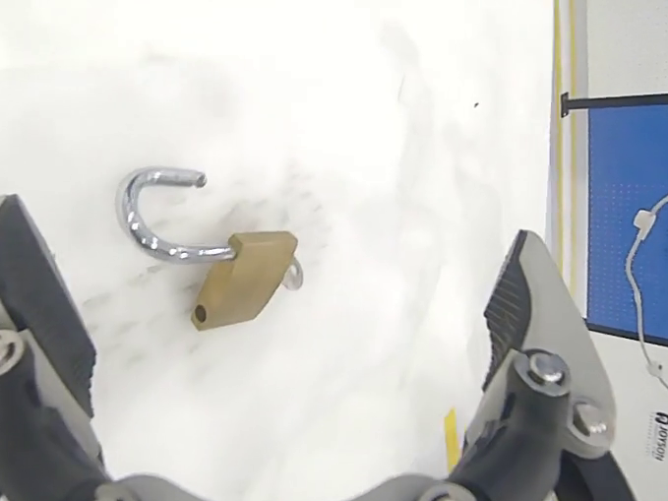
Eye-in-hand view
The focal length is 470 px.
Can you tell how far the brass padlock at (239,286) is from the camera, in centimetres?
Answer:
19.1
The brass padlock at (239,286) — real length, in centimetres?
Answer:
4.8
